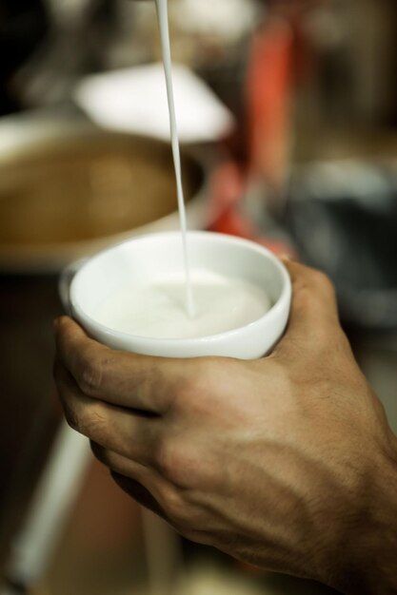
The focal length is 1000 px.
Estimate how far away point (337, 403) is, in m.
0.411
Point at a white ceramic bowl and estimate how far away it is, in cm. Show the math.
Pixel: (171, 262)
Edges: (70, 283), (289, 297)
Size in the image = sqrt((289 - 70)**2 + (297 - 283)**2) = 219 px
Actual size ~ 9.8 cm
Distance from the camera = focal length * actual size / size in the image = 1000 * 9.8 / 219 = 44.7 cm
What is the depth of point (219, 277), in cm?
47.4
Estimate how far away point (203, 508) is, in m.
0.403
